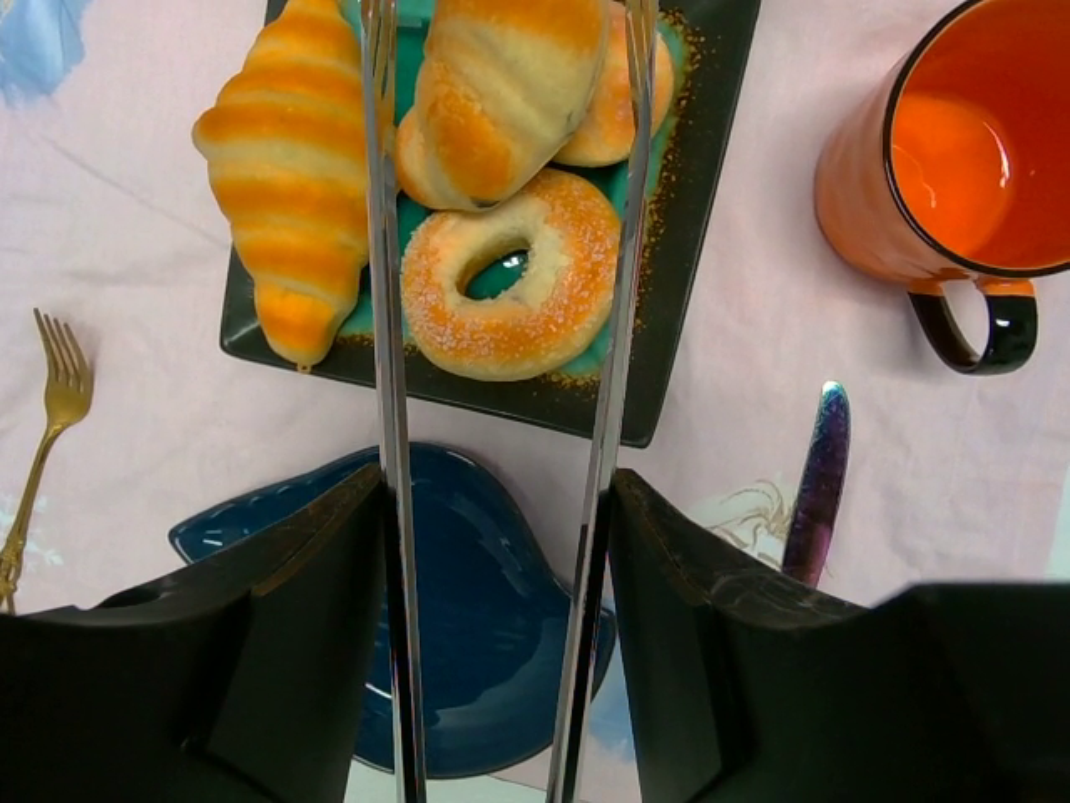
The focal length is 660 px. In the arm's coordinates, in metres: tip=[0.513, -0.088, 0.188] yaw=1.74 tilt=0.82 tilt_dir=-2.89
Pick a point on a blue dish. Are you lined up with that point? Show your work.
Blue dish: pixel (492, 598)
Spot straight below the gripper: (543, 423)
Offset right in the picture: about -0.025 m
Offset up in the picture: about -0.084 m
Picture right, in the arm's axes = (cos(yaw), sin(yaw)) = (cos(1.74), sin(1.74)) = (-0.168, 0.986)
Picture up, in the arm's axes = (-sin(yaw), cos(yaw)) = (-0.986, -0.168)
Move = offset right * picture right + offset up * picture up = -0.025 * (-0.168, 0.986) + (-0.084) * (-0.986, -0.168) = (0.087, -0.011) m
Target = tip + move = (0.513, -0.088) + (0.087, -0.011) = (0.600, -0.099) m
Length of the move = sqrt(0.087^2 + (-0.011)^2) = 0.088 m
Lined up (within 0.02 m)? 0.088 >= 0.02, so no
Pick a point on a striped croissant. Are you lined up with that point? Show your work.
Striped croissant: pixel (280, 138)
Spot straight below the gripper: (543, 423)
Offset right in the picture: about -0.097 m
Offset up in the picture: about 0.114 m
Picture right, in the arm's axes = (cos(yaw), sin(yaw)) = (cos(1.74), sin(1.74)) = (-0.168, 0.986)
Picture up, in the arm's axes = (-sin(yaw), cos(yaw)) = (-0.986, -0.168)
Move = offset right * picture right + offset up * picture up = -0.097 * (-0.168, 0.986) + 0.114 * (-0.986, -0.168) = (-0.096, -0.115) m
Target = tip + move = (0.513, -0.088) + (-0.096, -0.115) = (0.417, -0.203) m
Length of the move = sqrt((-0.096)^2 + (-0.115)^2) = 0.150 m
Lined up (within 0.02 m)? 0.150 >= 0.02, so no
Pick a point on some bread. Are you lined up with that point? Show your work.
Bread: pixel (604, 141)
Spot straight below the gripper: (543, 423)
Offset right in the picture: about 0.027 m
Offset up in the picture: about 0.115 m
Picture right, in the arm's axes = (cos(yaw), sin(yaw)) = (cos(1.74), sin(1.74)) = (-0.168, 0.986)
Picture up, in the arm's axes = (-sin(yaw), cos(yaw)) = (-0.986, -0.168)
Move = offset right * picture right + offset up * picture up = 0.027 * (-0.168, 0.986) + 0.115 * (-0.986, -0.168) = (-0.118, 0.007) m
Target = tip + move = (0.513, -0.088) + (-0.118, 0.007) = (0.395, -0.081) m
Length of the move = sqrt((-0.118)^2 + 0.007^2) = 0.118 m
Lined up (within 0.02 m)? 0.118 >= 0.02, so no
